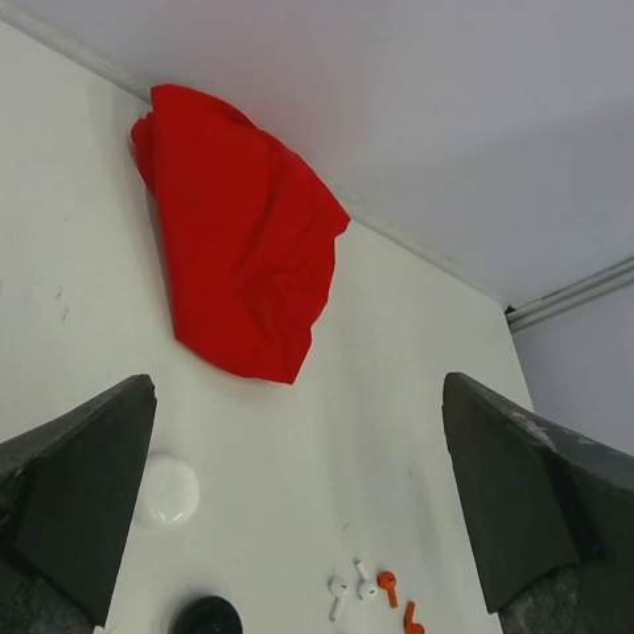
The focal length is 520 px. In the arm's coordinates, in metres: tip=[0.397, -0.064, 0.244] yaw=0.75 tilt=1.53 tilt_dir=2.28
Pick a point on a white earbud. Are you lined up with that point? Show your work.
White earbud: at (338, 588)
Where the gripper would land if lowered vertically: (27, 533)
Error right in the picture ≈ 0.246 m
Error up in the picture ≈ -0.005 m
Picture right, in the arm's axes = (cos(yaw), sin(yaw)) = (cos(0.75), sin(0.75)) = (0.732, 0.682)
Picture up, in the arm's axes = (-sin(yaw), cos(yaw)) = (-0.682, 0.732)
Move = error right · picture right + error up · picture up = 0.246 · (0.732, 0.682) + (-0.005) · (-0.682, 0.732) = (0.183, 0.164) m
New position = tip + move = (0.397, -0.064) + (0.183, 0.164) = (0.580, 0.100) m
Distance to move = √(0.183² + 0.164²) = 0.246 m
Lined up (within 0.02 m)? 0.246 ≥ 0.02, so no
